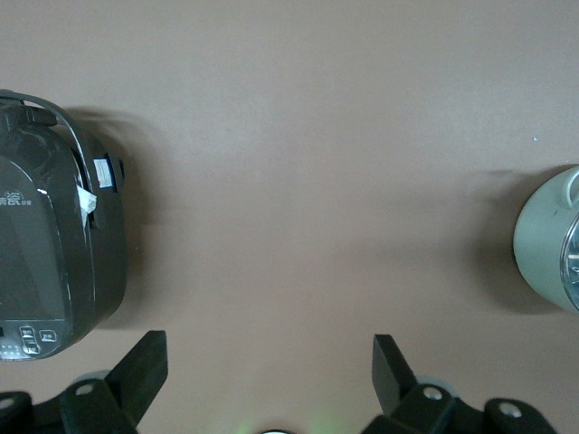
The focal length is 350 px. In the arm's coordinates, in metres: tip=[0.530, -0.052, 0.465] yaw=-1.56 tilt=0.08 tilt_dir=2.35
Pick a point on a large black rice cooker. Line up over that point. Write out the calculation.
Large black rice cooker: pixel (55, 244)
Where the gripper would land: (301, 217)
Error right in the image ≈ -0.326 m
Error up in the image ≈ -0.006 m
Image right, in the arm's axes = (cos(yaw), sin(yaw)) = (cos(-1.56), sin(-1.56)) = (0.011, -1.000)
Image up, in the arm's axes = (-sin(yaw), cos(yaw)) = (1.000, 0.011)
Move = error right * image right + error up * image up = -0.326 * (0.011, -1.000) + (-0.006) * (1.000, 0.011) = (-0.010, 0.326) m
Target = tip + move = (0.530, -0.052) + (-0.010, 0.326) = (0.520, 0.274) m
Length of the move = sqrt((-0.010)^2 + 0.326^2) = 0.326 m
Lined up already (within 0.02 m)? 0.326 >= 0.02, so no
